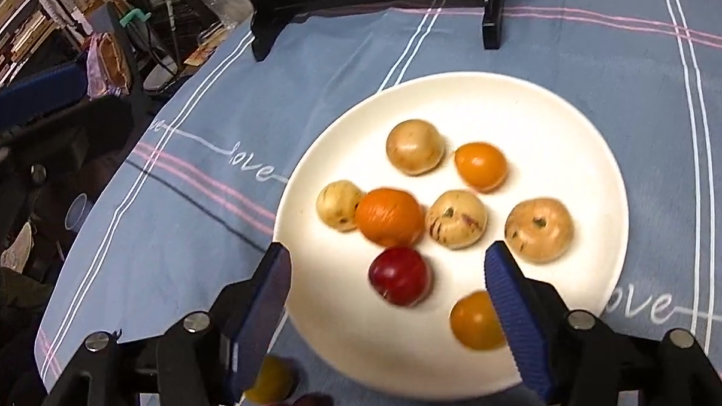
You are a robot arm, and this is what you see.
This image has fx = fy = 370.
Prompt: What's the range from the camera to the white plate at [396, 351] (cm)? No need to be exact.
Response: 22 cm

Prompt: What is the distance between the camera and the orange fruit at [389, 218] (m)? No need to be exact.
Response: 0.24 m

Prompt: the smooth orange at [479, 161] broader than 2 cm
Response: yes

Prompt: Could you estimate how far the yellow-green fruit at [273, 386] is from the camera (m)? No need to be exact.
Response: 0.21 m

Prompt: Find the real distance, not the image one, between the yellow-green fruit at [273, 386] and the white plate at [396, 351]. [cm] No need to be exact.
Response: 9 cm

